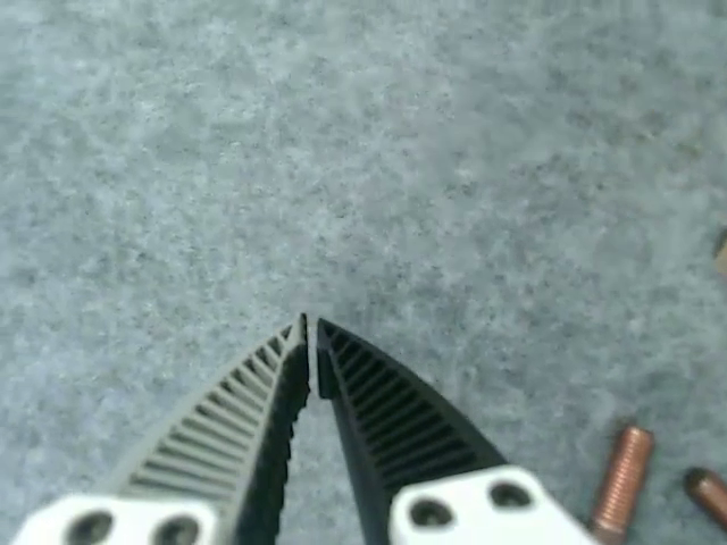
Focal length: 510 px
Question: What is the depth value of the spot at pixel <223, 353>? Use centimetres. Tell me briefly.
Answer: The spot at pixel <223, 353> sits about 14.6 cm away.

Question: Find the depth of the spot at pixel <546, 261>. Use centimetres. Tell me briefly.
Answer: Depth: 14.5 cm.

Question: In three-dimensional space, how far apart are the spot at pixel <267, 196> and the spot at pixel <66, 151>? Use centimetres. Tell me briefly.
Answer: Roughly 5.9 cm in a straight line.

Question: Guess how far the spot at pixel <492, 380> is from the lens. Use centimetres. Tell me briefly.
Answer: It's 14.5 cm away.

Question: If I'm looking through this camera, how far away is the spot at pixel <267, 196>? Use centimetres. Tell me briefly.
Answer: Estimated at 14.5 cm.

